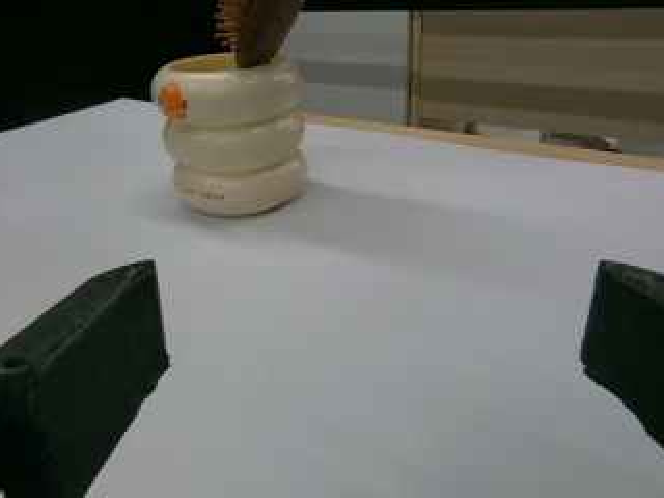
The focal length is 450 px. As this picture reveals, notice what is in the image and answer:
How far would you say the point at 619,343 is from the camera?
3.29 inches

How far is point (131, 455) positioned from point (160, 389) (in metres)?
0.030

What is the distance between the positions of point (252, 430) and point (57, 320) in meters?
0.120

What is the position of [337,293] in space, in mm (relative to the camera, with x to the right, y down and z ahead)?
(3, 24, 243)

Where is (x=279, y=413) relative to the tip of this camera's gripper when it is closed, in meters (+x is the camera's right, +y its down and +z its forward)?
(-0.030, 0.059, 0.067)

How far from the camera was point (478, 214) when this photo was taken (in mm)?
310

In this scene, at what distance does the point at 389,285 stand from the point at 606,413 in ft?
0.374

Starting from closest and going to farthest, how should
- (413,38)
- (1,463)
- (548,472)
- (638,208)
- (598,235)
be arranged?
1. (1,463)
2. (548,472)
3. (598,235)
4. (638,208)
5. (413,38)

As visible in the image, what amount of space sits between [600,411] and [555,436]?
0.023 meters

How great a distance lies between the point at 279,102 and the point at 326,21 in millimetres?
1371

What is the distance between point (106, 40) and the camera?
4.728 feet

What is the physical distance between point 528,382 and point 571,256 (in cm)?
10.9

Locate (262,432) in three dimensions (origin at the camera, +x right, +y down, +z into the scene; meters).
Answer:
(-0.027, 0.070, 0.172)

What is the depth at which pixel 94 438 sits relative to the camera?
0.230 ft

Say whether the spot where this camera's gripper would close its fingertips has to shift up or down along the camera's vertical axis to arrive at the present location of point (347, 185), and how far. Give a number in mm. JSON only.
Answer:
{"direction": "up", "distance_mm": 57}

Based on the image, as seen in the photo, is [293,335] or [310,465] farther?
[293,335]

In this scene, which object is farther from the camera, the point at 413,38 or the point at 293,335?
the point at 413,38

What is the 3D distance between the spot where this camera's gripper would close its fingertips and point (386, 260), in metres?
0.157

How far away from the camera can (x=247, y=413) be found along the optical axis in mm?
180

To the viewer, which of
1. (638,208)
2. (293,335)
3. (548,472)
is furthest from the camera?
(638,208)

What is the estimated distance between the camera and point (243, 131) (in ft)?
0.966

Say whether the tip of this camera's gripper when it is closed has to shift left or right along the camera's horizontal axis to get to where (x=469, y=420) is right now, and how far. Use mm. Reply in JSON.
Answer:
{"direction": "right", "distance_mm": 44}

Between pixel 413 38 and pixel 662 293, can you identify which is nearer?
pixel 662 293

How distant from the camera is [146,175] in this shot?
0.406 m

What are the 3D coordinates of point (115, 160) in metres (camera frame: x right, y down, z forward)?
(-0.216, -0.088, 0.447)

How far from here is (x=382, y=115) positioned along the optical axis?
155.8 cm

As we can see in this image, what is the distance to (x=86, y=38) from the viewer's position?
1.393 metres
